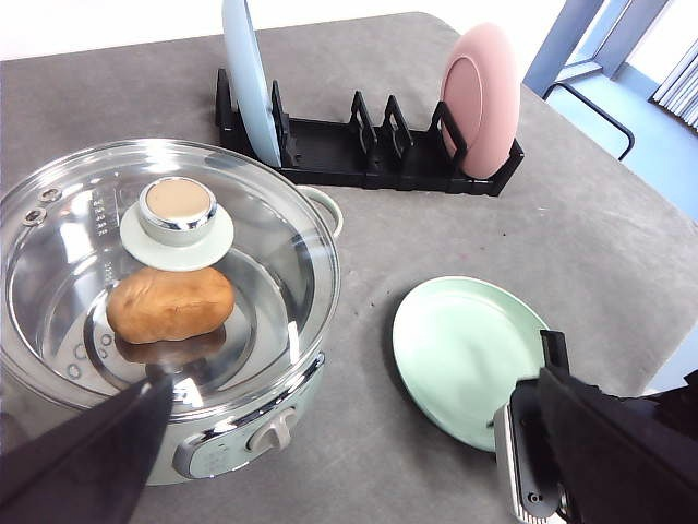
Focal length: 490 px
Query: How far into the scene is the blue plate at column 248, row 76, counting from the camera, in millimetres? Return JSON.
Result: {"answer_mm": 503}
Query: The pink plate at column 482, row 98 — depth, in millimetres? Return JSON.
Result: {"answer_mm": 616}
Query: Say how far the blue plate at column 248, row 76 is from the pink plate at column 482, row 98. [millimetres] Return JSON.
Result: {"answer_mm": 288}
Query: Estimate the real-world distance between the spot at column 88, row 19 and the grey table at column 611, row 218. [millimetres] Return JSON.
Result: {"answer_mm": 825}
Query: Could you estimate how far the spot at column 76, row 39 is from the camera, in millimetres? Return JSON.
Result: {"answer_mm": 685}
